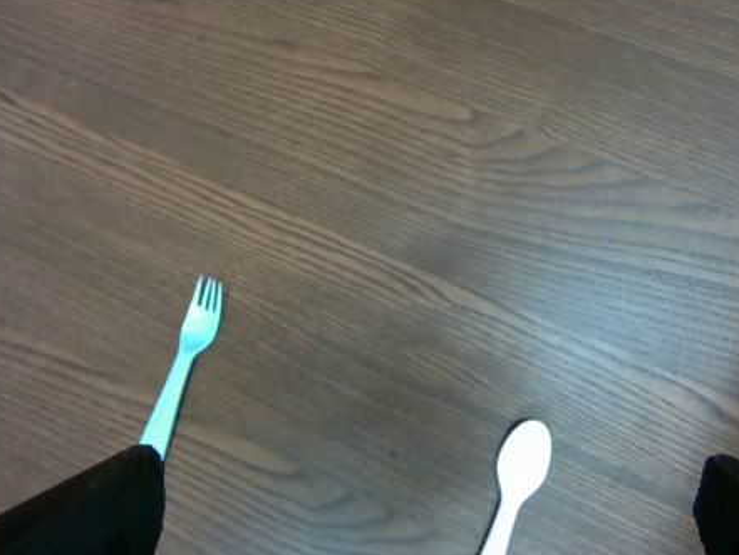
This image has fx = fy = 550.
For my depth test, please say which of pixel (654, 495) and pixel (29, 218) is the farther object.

I'd go with pixel (29, 218).

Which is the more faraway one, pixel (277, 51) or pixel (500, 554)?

I'd go with pixel (277, 51).

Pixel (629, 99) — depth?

It's 36.9 cm away.

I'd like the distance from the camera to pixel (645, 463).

Looks like 34.1 cm.

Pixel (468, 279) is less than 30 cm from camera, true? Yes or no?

no

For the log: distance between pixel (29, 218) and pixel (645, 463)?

Roughly 48.8 cm in a straight line.

